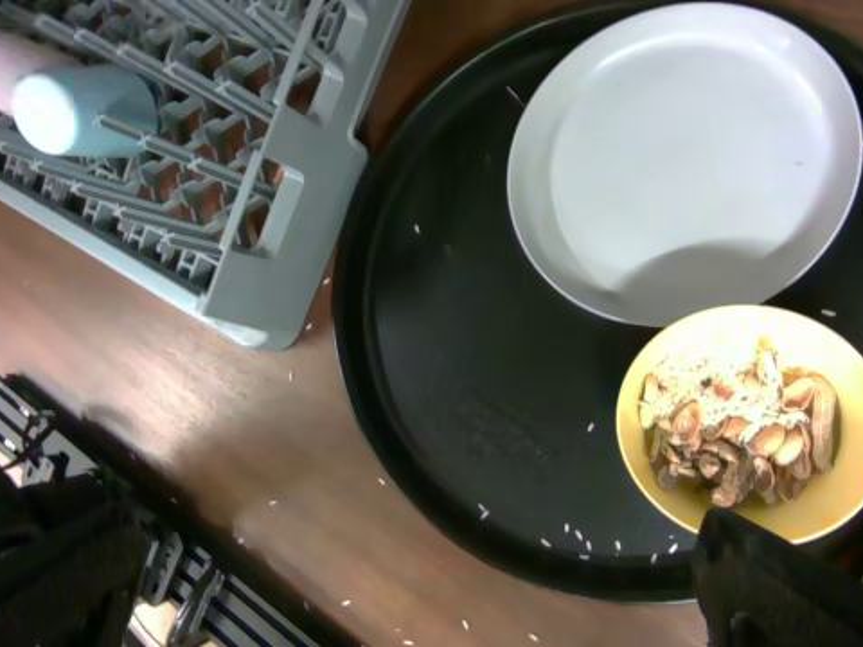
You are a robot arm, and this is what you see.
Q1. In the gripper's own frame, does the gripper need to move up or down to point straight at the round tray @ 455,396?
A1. down

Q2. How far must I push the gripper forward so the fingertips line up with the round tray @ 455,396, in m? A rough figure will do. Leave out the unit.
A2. 0.27

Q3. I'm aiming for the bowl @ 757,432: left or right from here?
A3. right

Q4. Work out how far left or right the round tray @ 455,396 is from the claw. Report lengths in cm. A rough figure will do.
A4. 3 right

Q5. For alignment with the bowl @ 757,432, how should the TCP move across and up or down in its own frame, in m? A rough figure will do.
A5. 0.18 right / 0.11 down

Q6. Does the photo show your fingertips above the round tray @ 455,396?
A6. no

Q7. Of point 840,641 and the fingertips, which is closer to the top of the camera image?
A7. the fingertips

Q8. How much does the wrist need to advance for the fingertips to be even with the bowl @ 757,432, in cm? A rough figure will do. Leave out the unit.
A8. 19

